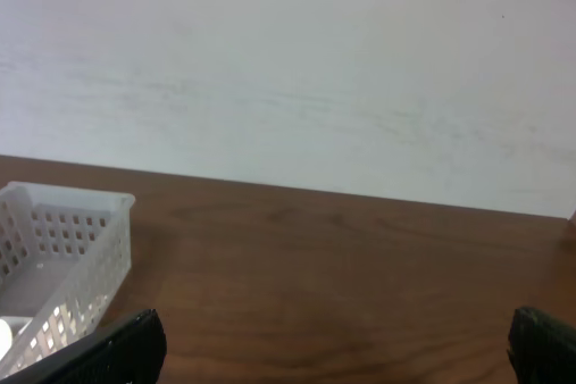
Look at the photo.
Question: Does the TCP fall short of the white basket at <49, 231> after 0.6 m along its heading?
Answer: No.

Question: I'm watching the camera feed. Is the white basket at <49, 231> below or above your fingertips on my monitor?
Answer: Above.

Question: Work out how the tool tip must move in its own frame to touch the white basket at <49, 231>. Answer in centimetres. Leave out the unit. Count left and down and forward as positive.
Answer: [+29.9, +11.7, +26.6]

